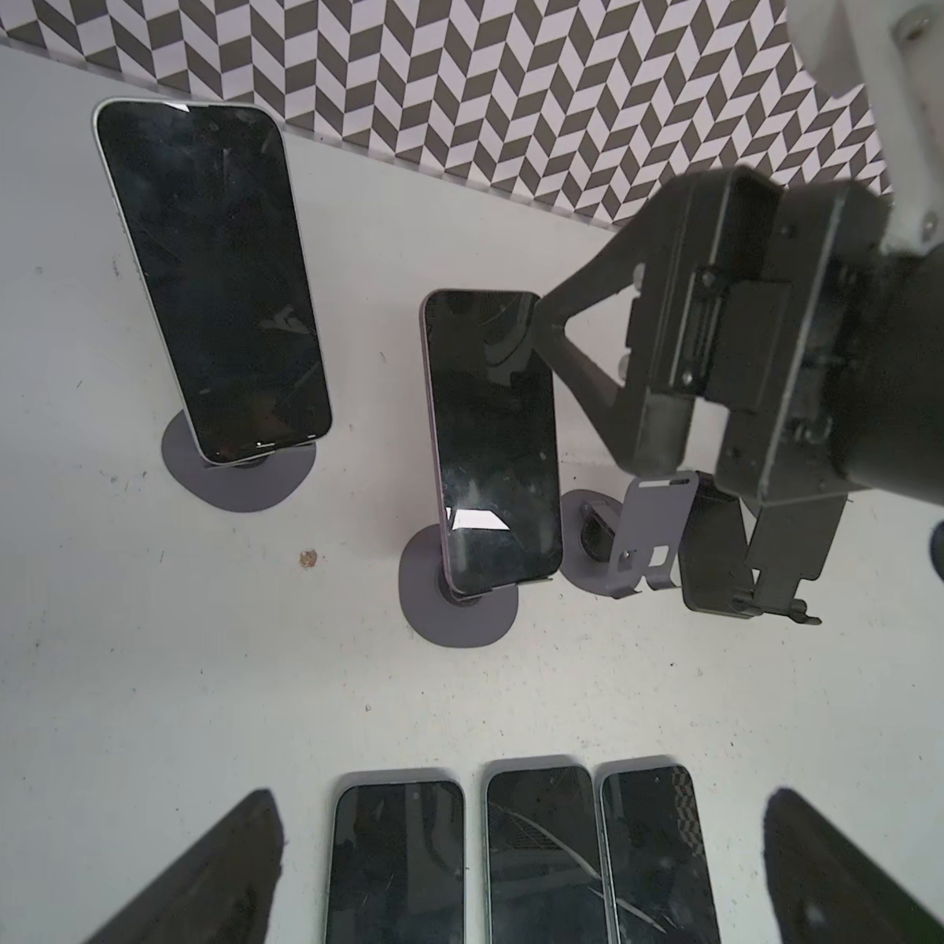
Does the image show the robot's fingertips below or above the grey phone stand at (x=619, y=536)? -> below
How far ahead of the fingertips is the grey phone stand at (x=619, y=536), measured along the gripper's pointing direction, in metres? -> 0.251
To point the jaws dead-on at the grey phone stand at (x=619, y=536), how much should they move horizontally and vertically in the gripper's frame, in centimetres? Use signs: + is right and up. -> 8.0, -8.5
